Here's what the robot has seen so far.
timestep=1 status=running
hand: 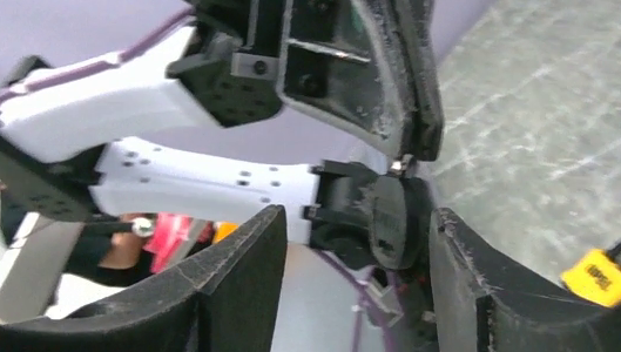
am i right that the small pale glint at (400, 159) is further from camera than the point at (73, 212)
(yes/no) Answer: no
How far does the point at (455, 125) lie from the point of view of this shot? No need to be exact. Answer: 603 mm
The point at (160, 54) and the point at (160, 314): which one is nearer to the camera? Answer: the point at (160, 314)
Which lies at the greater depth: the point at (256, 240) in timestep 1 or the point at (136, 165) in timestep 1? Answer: the point at (136, 165) in timestep 1
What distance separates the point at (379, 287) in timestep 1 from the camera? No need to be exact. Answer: 578 mm
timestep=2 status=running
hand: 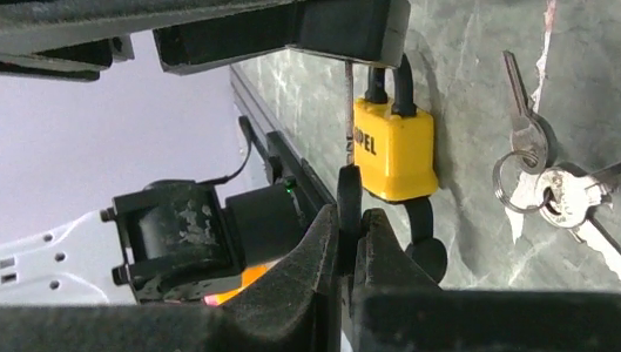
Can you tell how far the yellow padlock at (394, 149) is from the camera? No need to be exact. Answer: 205 mm
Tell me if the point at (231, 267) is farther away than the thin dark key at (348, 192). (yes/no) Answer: yes
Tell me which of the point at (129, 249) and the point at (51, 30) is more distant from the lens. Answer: the point at (129, 249)
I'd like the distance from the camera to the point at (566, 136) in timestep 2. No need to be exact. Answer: 141 mm
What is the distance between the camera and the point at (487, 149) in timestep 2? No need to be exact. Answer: 181 mm
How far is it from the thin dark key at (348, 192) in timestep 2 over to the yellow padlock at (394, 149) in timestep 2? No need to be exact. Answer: 81 mm
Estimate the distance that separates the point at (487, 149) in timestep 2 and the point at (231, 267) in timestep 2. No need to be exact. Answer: 262 mm
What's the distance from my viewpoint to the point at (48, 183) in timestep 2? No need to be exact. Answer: 661 mm
